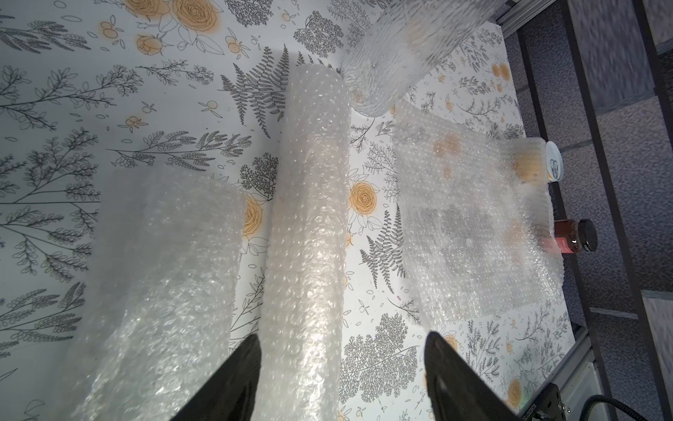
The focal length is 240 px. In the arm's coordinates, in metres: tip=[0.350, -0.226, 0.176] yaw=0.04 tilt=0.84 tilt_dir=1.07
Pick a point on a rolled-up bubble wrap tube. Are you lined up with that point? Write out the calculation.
Rolled-up bubble wrap tube: pixel (300, 323)
Where the gripper would land if it went straight down: (269, 304)
Error right in the image ≈ 0.019 m
Error up in the image ≈ -0.012 m
Image right, in the arm's axes = (cos(yaw), sin(yaw)) = (cos(0.04), sin(0.04)) = (0.999, 0.040)
Image up, in the arm's axes = (-sin(yaw), cos(yaw)) = (-0.040, 0.999)
Move = error right × image right + error up × image up = 0.019 × (0.999, 0.040) + (-0.012) × (-0.040, 0.999) = (0.019, -0.011) m
Goal = tip + move = (0.350, -0.226) + (0.019, -0.011) = (0.369, -0.237) m
Distance to move = √(0.019² + (-0.011)²) = 0.022 m
Lined up (within 0.02 m)? 0.022 ≥ 0.02, so no
